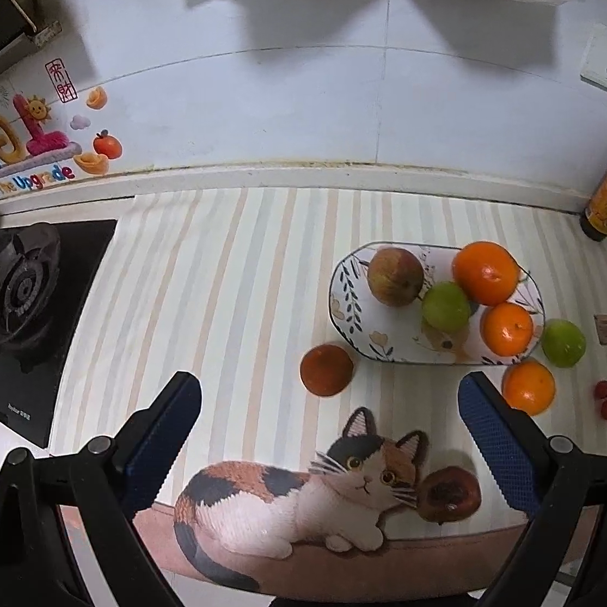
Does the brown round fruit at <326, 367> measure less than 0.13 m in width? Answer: Yes.
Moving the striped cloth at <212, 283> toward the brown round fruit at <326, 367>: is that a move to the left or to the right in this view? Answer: Right.
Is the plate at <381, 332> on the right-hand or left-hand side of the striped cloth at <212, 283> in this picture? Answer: Right.
